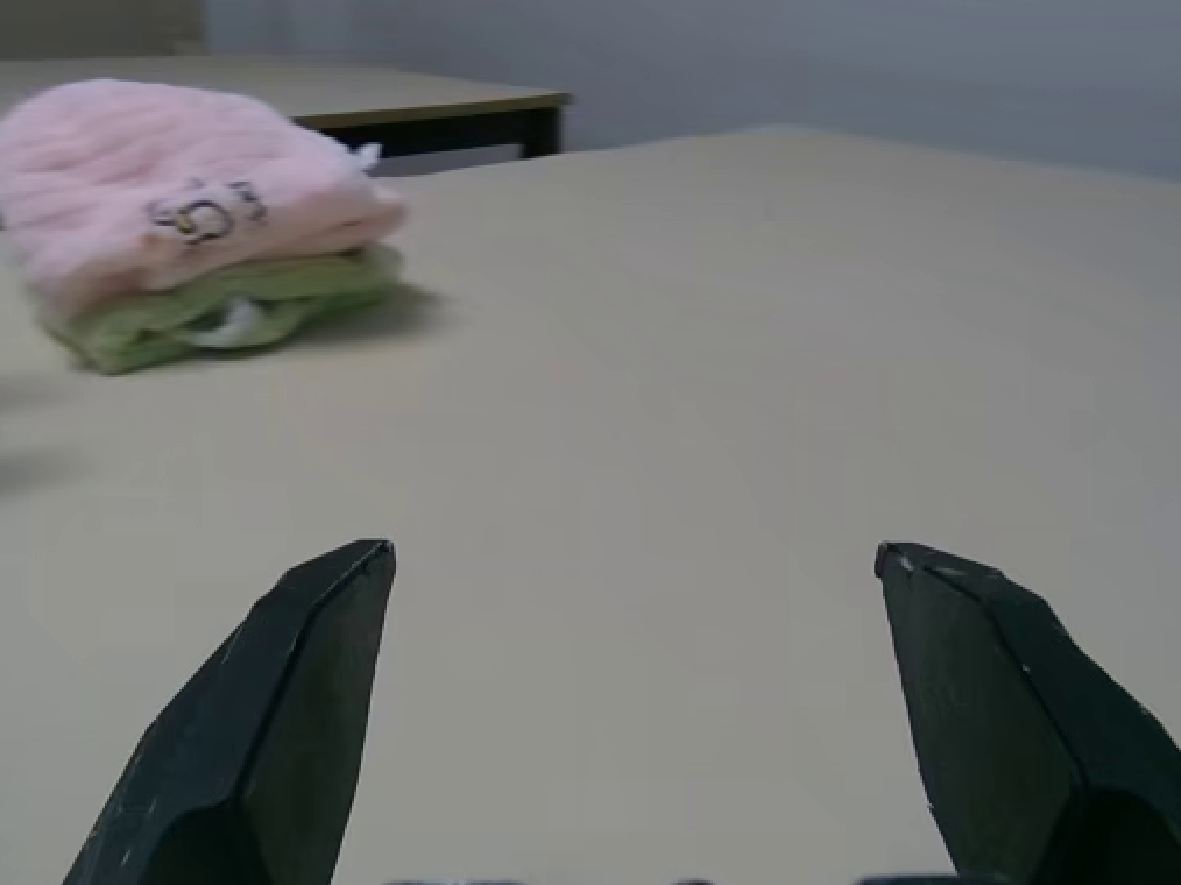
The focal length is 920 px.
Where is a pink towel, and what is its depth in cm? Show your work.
Position in the image: (124, 187)
Endpoints: (0, 215), (329, 139)
Size in pixels = sqrt((329 - 0)^2 + (215 - 139)^2) = 338 px
Real size ≈ 15.3 cm
Depth = focal length * real size / size in pixels = 920 * 15.3 / 338 = 41.6 cm
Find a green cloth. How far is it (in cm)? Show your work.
Position in the image: (140, 331)
Endpoints: (62, 340), (394, 279)
Size in pixels = sqrt((394 - 62)^2 + (340 - 279)^2) = 338 px
Real size ≈ 16.7 cm
Depth = focal length * real size / size in pixels = 920 * 16.7 / 338 = 45.5 cm
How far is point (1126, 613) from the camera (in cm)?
26.4
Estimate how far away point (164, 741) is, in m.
0.086
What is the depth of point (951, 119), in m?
1.050
